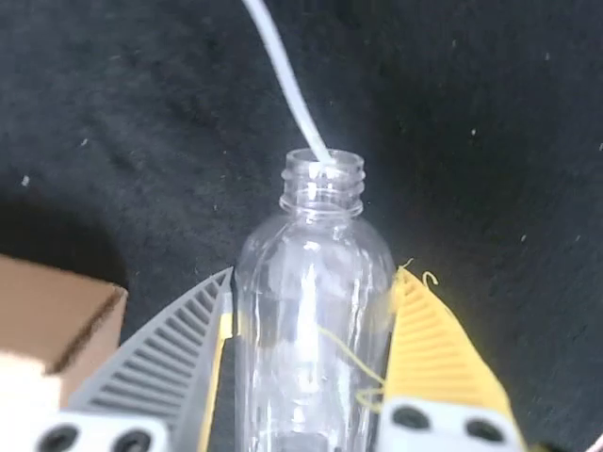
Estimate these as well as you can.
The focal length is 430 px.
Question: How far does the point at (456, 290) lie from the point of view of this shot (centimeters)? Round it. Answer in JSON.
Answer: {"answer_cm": 17}

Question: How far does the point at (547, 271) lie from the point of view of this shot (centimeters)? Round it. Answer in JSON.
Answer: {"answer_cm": 16}

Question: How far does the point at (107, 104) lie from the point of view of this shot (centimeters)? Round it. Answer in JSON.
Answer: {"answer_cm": 15}

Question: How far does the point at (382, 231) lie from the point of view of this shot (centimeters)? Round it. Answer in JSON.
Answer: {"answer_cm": 16}

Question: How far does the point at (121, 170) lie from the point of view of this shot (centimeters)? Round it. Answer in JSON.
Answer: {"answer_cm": 16}

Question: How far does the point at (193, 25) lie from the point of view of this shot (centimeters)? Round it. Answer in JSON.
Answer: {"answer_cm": 14}

